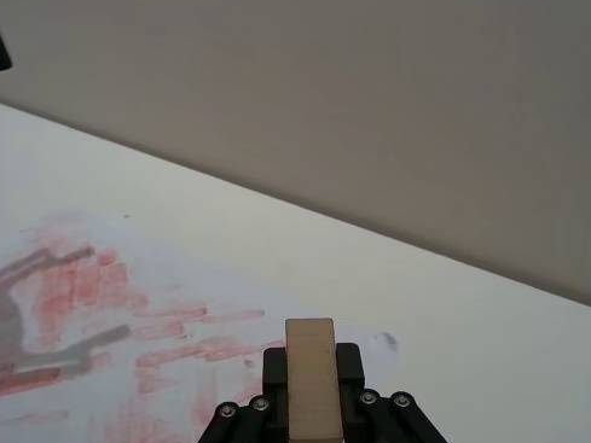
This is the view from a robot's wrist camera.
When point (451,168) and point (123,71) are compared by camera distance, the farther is point (123,71).
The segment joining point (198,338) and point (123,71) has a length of twenty-five centimetres.
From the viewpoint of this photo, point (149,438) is twenty-five centimetres away.
